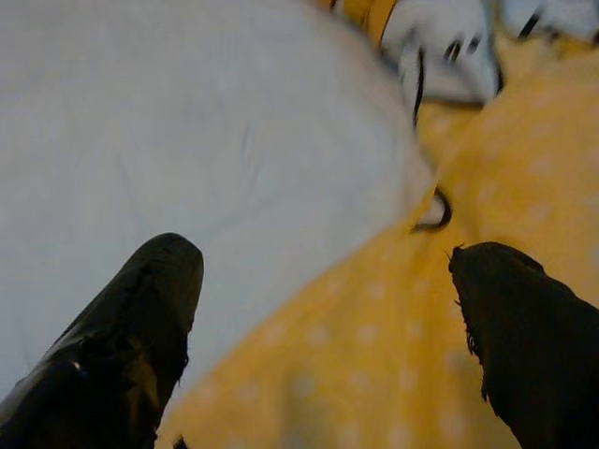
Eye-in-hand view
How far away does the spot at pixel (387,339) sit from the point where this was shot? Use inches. 7.2
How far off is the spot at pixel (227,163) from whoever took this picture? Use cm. 27.7
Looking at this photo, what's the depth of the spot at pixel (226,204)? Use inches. 10.0
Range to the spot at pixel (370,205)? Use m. 0.249
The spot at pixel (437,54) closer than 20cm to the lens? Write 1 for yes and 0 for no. 0
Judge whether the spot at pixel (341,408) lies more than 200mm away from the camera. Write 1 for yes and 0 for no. 0
